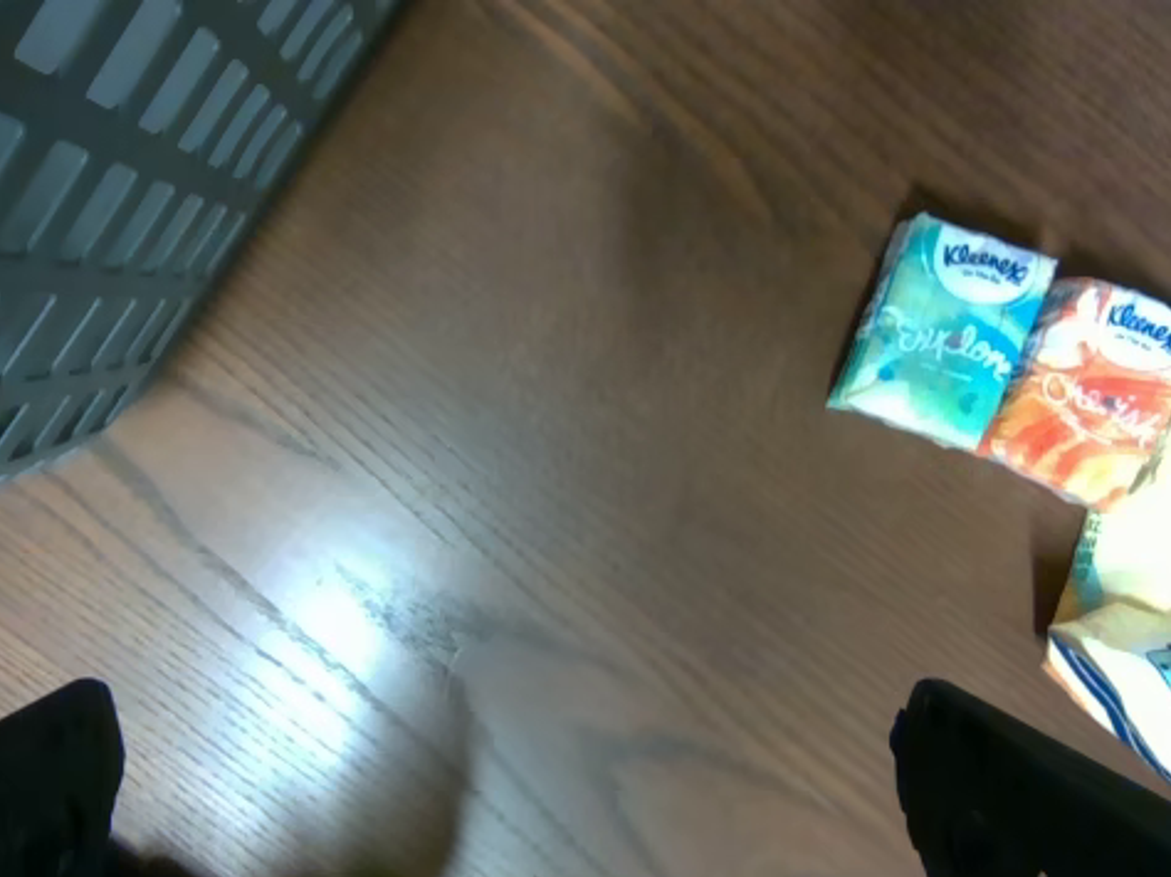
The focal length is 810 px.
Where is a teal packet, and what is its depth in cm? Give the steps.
Location: (964, 285)
Opposite edges: (907, 428), (979, 234)
Span in pixels = √((979 - 907)² + (428 - 234)²) = 207 px
Real span ≈ 7.2 cm
Depth = focal length × real span / span in pixels = 810 × 7.2 / 207 = 28.2 cm
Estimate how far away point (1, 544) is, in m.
0.338
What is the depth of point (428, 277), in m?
0.319
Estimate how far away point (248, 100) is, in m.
0.237
